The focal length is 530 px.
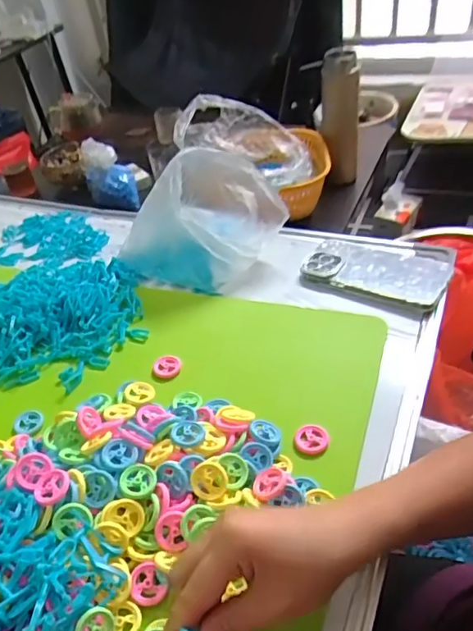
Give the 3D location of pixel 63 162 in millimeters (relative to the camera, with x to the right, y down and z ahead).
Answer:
(-356, -310, 1107)

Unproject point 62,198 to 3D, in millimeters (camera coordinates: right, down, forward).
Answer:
(-366, -243, 1124)

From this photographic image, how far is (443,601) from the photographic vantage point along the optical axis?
44.3 centimetres

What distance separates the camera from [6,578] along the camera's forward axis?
35.9 cm

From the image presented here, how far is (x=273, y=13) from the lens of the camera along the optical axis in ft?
4.912

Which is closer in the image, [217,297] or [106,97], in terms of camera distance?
[217,297]

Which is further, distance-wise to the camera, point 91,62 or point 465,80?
point 91,62

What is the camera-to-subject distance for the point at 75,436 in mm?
453

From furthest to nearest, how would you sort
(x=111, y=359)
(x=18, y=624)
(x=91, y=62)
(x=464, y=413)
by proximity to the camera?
(x=91, y=62)
(x=464, y=413)
(x=111, y=359)
(x=18, y=624)

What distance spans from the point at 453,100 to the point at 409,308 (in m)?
1.148

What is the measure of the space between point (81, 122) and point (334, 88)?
1.878ft

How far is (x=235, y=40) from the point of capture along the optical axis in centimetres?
160.1

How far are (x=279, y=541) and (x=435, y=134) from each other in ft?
4.545

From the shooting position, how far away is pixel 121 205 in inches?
40.52

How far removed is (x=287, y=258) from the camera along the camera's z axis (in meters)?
0.671

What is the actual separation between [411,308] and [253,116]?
545 mm

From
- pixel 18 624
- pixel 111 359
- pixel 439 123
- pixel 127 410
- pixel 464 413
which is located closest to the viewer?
pixel 18 624

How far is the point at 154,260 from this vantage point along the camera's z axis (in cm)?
66.4

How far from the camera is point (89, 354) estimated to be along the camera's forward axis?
0.572 meters

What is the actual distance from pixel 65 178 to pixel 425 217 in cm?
96.9

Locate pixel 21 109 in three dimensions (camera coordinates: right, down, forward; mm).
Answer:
(-739, -699, 1861)

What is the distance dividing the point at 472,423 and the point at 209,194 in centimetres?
56.9

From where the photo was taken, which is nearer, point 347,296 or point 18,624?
point 18,624
